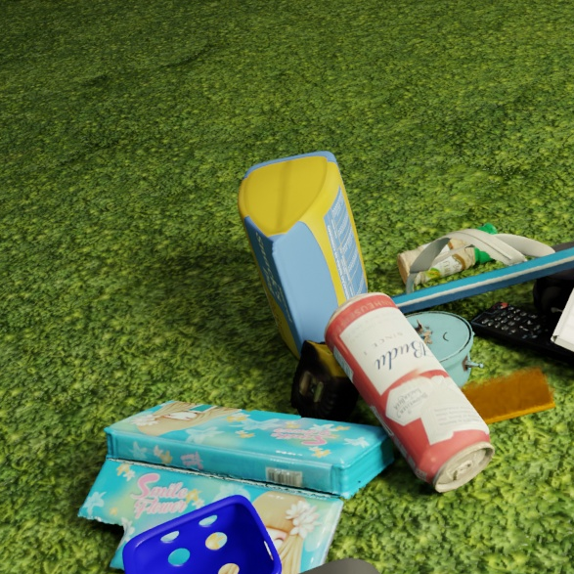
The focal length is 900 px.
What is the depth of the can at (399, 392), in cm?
71.6
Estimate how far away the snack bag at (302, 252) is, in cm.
87.0
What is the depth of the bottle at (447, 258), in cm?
96.7
